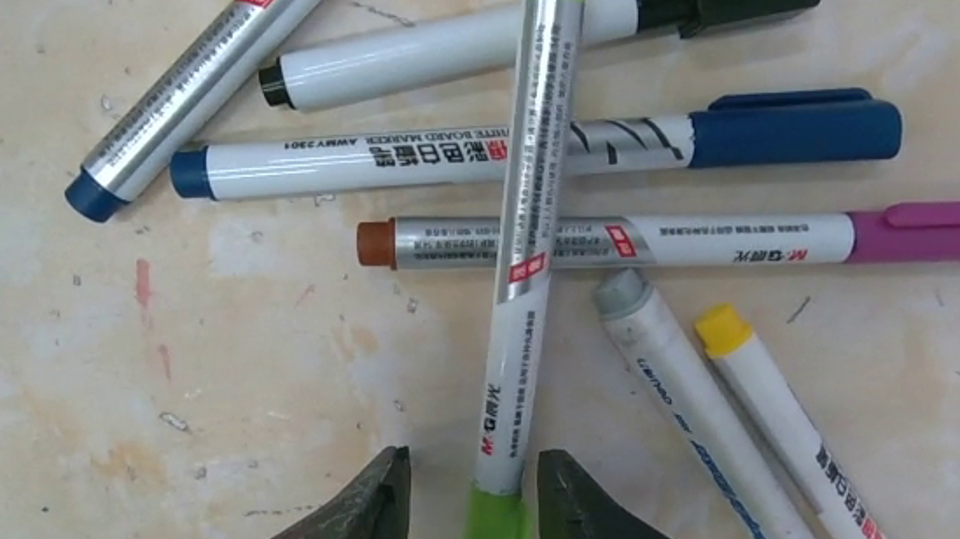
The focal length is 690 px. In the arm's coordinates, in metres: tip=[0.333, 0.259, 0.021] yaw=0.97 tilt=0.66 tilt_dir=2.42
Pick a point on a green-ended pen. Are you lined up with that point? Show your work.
Green-ended pen: at (499, 529)
Spot straight below the gripper: (475, 457)
Error right in the image ≈ 0.004 m
Error up in the image ≈ -0.013 m
Image right, in the arm's axes = (cos(yaw), sin(yaw)) = (cos(0.97), sin(0.97)) = (0.565, 0.825)
Image up, in the arm's axes = (-sin(yaw), cos(yaw)) = (-0.825, 0.565)
Move = error right × image right + error up × image up = 0.004 × (0.565, 0.825) + (-0.013) × (-0.825, 0.565) = (0.013, -0.004) m
Target = tip + move = (0.333, 0.259) + (0.013, -0.004) = (0.346, 0.255) m
Distance to move = √(0.013² + (-0.004)²) = 0.014 m
Lined up (within 0.02 m)? 0.014 < 0.02, so yes
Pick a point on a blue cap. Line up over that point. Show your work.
Blue cap: at (801, 126)
Spot straight below the gripper: (475, 457)
Error right in the image ≈ 0.062 m
Error up in the image ≈ 0.068 m
Image right, in the arm's axes = (cos(yaw), sin(yaw)) = (cos(0.97), sin(0.97)) = (0.565, 0.825)
Image up, in the arm's axes = (-sin(yaw), cos(yaw)) = (-0.825, 0.565)
Move = error right × image right + error up × image up = 0.062 × (0.565, 0.825) + 0.068 × (-0.825, 0.565) = (-0.021, 0.090) m
Target = tip + move = (0.333, 0.259) + (-0.021, 0.090) = (0.312, 0.349) m
Distance to move = √((-0.021)² + 0.090²) = 0.092 m
Already lined up (within 0.02 m)? 0.092 ≥ 0.02, so no
